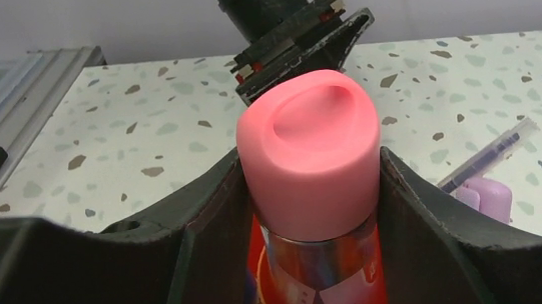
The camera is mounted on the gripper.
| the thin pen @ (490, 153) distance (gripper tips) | 90 mm |
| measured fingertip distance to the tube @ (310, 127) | 39 mm |
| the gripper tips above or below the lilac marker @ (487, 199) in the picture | above |
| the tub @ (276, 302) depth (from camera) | 152 mm |
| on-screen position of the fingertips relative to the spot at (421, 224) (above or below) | above |
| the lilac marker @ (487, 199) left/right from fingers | 74 mm right |
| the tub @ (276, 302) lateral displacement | 15 mm left |
